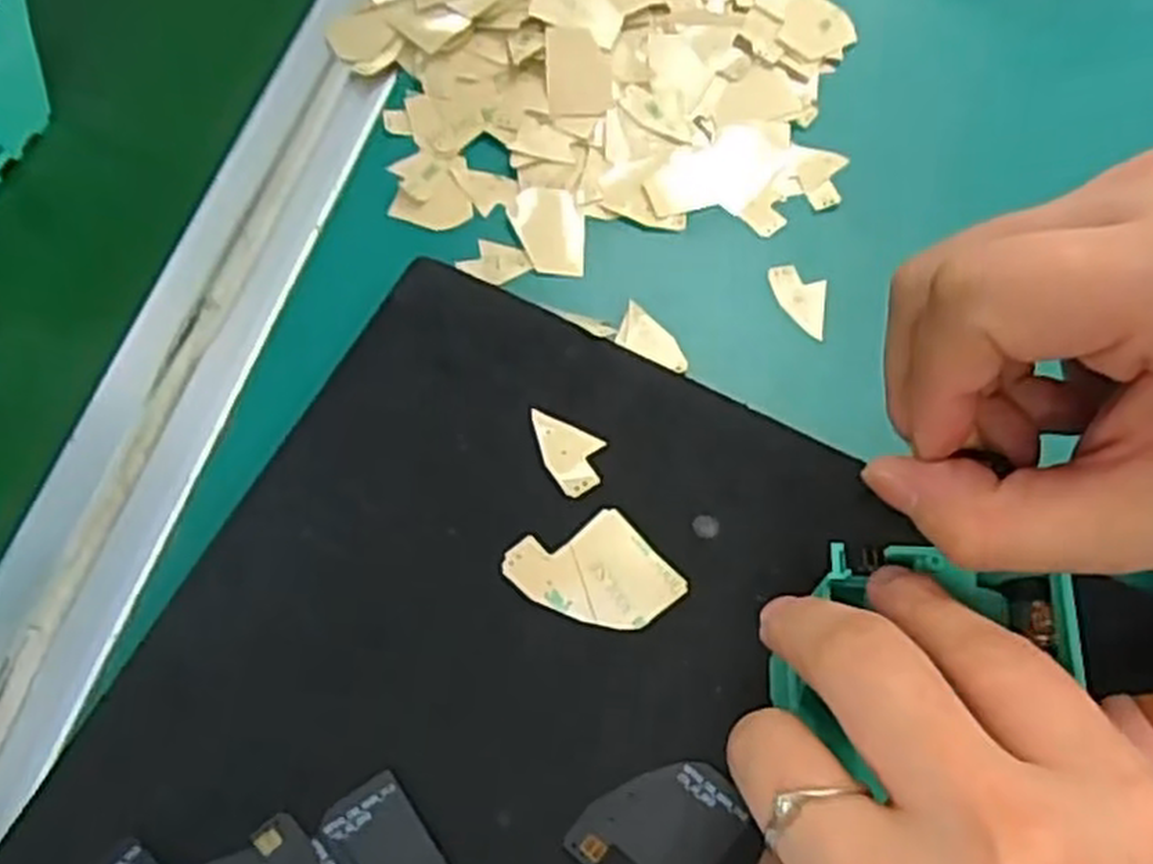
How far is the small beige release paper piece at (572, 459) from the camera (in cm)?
25.4
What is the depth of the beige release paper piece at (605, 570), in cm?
24.2
